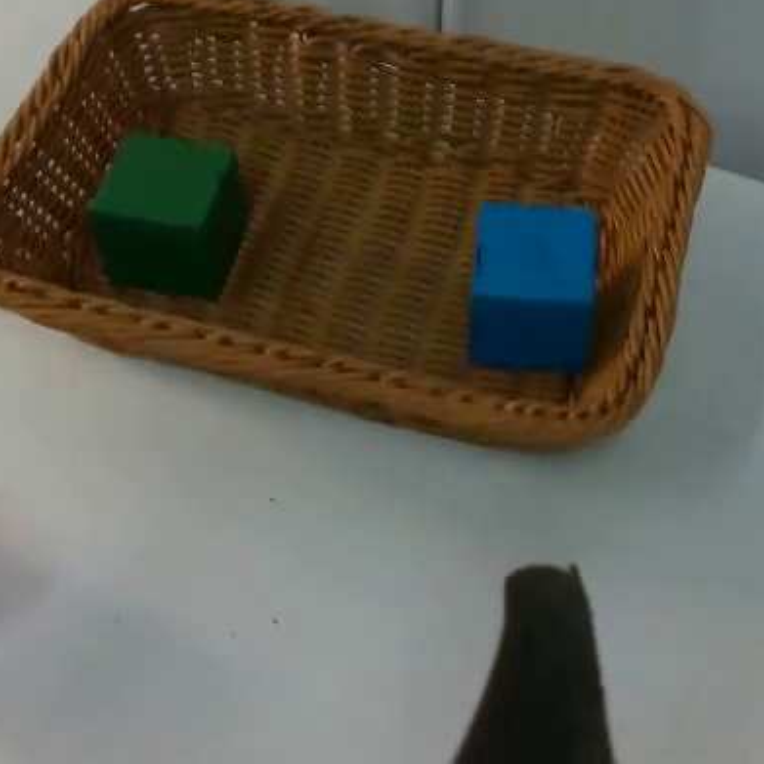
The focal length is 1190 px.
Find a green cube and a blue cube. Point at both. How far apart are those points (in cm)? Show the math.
Green cube: at (167, 212), depth ≈ 49.2 cm
Blue cube: at (532, 290), depth ≈ 46.8 cm
Difference across the image ≈ 15.2 cm
Depth difference = 49.2 − 46.8 = 2.4 cm
Straight-line distance = √(difference across the image² + depth difference²) = √(15.2² + 2.4²) = 15.4 cm
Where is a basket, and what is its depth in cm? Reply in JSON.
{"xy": [372, 129], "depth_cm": 57.8}
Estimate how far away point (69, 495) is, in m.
0.489
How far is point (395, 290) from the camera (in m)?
0.533
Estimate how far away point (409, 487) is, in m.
0.492
